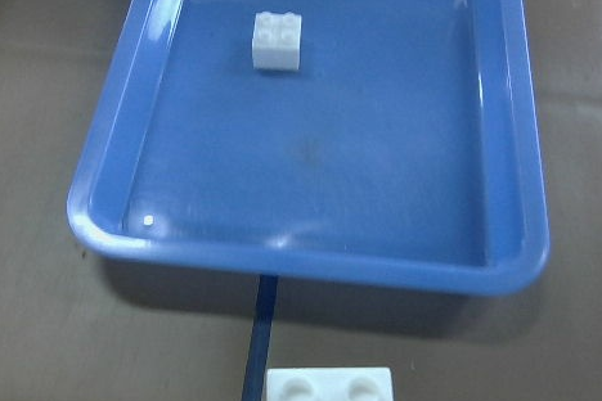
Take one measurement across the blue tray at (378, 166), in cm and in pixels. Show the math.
Real size ≈ 26.4 cm
Opposite edges: (95, 115), (534, 115)
Apparent size = 534 - 95 = 439 px
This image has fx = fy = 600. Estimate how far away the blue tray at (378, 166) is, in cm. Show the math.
Distance = focal length * real size / apparent size = 600 * 26.4 / 439 = 36.1 cm
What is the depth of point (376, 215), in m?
0.361
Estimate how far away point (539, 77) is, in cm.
41.8
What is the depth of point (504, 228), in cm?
34.3
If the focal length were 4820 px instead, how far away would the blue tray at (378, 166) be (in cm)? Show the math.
Distance = focal length * real size / apparent size = 4820 * 26.4 / 439 = 289.9 cm
